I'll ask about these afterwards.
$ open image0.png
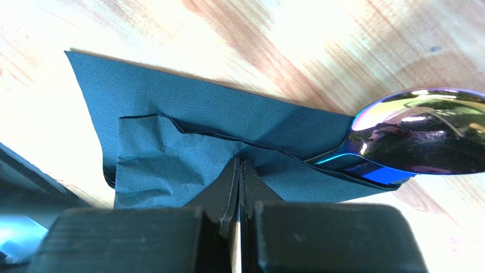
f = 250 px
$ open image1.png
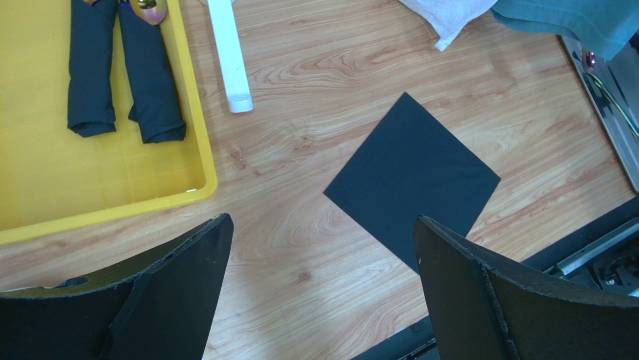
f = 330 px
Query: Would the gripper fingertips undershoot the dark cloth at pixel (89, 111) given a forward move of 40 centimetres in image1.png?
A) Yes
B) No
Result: B)
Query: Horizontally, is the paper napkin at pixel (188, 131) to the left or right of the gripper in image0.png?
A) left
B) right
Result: A)
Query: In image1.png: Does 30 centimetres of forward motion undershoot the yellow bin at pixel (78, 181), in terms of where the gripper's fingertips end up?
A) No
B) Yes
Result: A)
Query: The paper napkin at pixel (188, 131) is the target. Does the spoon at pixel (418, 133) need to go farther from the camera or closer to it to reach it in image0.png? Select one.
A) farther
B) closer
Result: A)
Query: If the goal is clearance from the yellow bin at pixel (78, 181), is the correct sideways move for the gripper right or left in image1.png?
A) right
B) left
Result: A)
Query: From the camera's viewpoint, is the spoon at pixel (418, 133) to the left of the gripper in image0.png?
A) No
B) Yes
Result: A)
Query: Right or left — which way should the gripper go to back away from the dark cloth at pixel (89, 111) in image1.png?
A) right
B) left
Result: A)
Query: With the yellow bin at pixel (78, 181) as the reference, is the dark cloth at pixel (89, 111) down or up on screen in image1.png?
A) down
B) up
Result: B)
